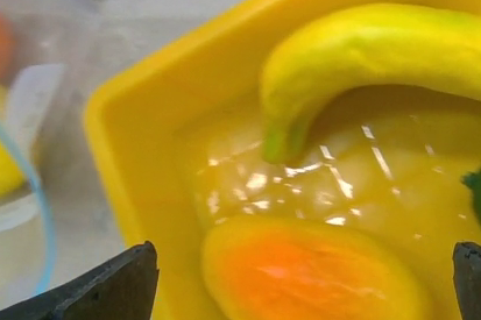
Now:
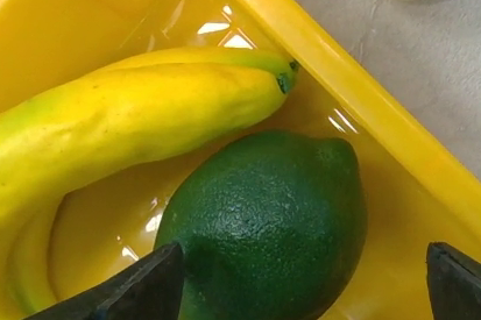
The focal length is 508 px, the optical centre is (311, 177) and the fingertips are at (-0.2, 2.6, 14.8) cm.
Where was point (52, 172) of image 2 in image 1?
[438, 69]
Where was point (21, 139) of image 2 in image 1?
[439, 34]
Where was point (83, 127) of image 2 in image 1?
out of view
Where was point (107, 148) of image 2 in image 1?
out of view
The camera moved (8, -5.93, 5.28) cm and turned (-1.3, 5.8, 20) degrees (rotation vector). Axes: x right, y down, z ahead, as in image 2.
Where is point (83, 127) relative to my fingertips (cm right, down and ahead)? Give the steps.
In image 1: out of view, so can't triangulate
Depth ≈ 15.3 cm
Right of the camera = (x − centre x) × depth ÷ focal length = (83 − 311) × 15.3 ÷ 508 = -6.9 cm
Down from the camera = (y − centre y) × depth ÷ focal length = (127 − 177) × 15.3 ÷ 508 = -1.5 cm
From the fingertips = (right, down, depth) − fingertips = (-6.9, -1.5, 15.3) − (-0.2, 2.6, 14.8) = (-6.7, -4.1, 0.5) cm
Between the fingers? no
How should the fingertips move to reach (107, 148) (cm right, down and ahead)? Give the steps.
In image 1: out of view, so can't triangulate
Depth ≈ 15.6 cm
Right of the camera = (x − centre x) × depth ÷ focal length = (107 − 311) × 15.6 ÷ 508 = -6.3 cm
Down from the camera = (y − centre y) × depth ÷ focal length = (148 − 177) × 15.6 ÷ 508 = -0.9 cm
From the fingertips = (right, down, depth) − fingertips = (-6.3, -0.9, 15.6) − (-0.2, 2.6, 14.8) = (-6.1, -3.5, 0.8) cm
Between the fingers? no
